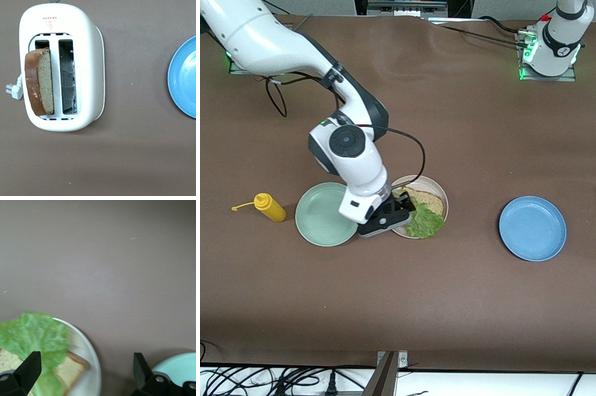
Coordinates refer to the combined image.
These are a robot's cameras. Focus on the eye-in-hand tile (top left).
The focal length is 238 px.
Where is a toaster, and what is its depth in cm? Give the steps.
Location: (87, 64)
Opposite edges: (59, 3), (65, 130)
Size in the image = √((65 − 59)² + (130 − 3)²) = 127 px
Actual size ≈ 21.4 cm
Depth = focal length × actual size ÷ size in the image = 238 × 21.4 ÷ 127 = 40.1 cm
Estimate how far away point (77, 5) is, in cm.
53.5
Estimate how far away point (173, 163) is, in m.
0.604
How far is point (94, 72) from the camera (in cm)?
42.3
